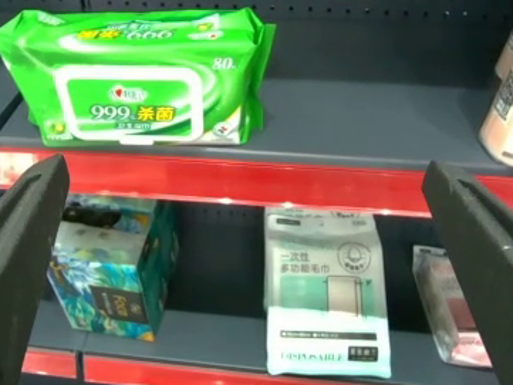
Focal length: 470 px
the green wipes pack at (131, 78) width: 105 millimetres.
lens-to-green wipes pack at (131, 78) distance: 348 millimetres.
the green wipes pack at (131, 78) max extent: 193 millimetres.
